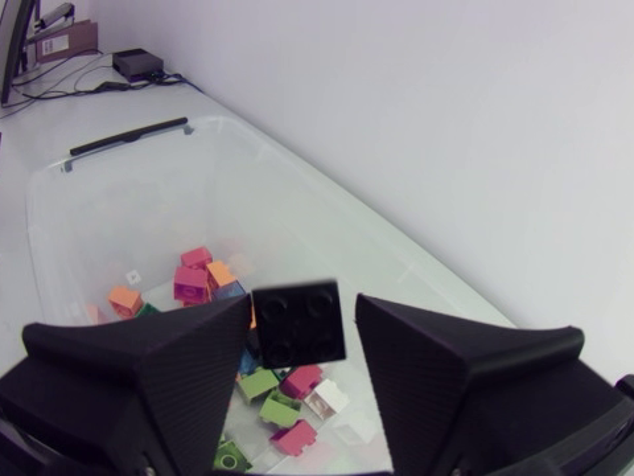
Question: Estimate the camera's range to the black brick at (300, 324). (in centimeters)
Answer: The depth at the black brick at (300, 324) is 12.2 cm.

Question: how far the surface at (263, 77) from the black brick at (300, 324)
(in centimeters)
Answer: The real-world distance between the surface at (263, 77) and the black brick at (300, 324) is approximately 58.7 cm.

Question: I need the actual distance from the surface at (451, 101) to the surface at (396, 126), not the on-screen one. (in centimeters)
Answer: The surface at (451, 101) and the surface at (396, 126) are 10.0 cm apart.

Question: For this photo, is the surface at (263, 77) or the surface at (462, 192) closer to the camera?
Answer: Of the surface at (263, 77) and the surface at (462, 192), the lower depth value goes to the surface at (462, 192).

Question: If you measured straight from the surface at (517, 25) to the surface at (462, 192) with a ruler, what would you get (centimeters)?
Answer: The distance from the surface at (517, 25) to the surface at (462, 192) is 26.1 cm.

